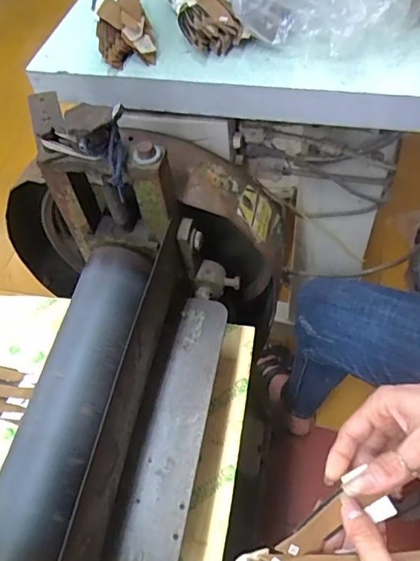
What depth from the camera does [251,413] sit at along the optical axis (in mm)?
827

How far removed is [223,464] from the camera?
19.61 inches

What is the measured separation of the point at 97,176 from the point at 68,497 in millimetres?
263

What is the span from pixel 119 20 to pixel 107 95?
0.071 m

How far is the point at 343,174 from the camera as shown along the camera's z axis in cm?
62.4

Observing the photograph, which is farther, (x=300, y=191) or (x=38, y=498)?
(x=300, y=191)

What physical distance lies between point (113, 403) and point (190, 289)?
0.167m

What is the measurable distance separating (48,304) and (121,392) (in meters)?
0.274

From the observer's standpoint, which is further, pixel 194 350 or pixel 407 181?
pixel 407 181

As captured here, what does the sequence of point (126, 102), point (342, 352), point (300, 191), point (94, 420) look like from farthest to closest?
point (300, 191), point (342, 352), point (126, 102), point (94, 420)

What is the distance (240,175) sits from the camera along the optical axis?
0.511 metres

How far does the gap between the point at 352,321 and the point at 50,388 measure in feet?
1.179

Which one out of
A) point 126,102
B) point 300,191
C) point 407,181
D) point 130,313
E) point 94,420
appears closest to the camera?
point 94,420

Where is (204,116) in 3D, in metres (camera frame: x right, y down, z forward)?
(-0.006, -0.170, 0.498)

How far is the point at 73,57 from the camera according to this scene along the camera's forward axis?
0.503 m

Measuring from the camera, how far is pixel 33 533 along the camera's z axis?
34.0cm

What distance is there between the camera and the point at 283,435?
969 millimetres

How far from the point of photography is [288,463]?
3.203 ft

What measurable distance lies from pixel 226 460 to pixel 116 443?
0.155 metres

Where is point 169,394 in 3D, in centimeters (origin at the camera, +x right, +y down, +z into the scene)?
(-3.9, 11.1, 46.3)

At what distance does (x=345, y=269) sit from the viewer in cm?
82.7

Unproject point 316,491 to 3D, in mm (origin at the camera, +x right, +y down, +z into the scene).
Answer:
(220, 436, 989)
